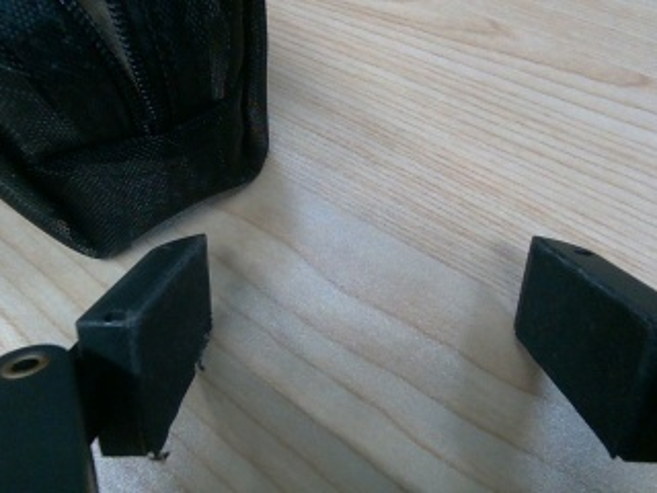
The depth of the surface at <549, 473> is 0.091 metres.
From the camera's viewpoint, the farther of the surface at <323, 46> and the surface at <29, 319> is the surface at <323, 46>.
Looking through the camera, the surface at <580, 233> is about 0.117 metres away.
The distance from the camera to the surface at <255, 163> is 0.122 metres.
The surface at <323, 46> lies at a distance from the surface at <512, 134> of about 0.069 metres.
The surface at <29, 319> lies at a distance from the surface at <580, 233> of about 0.139 metres.
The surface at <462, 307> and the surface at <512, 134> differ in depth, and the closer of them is the surface at <462, 307>.
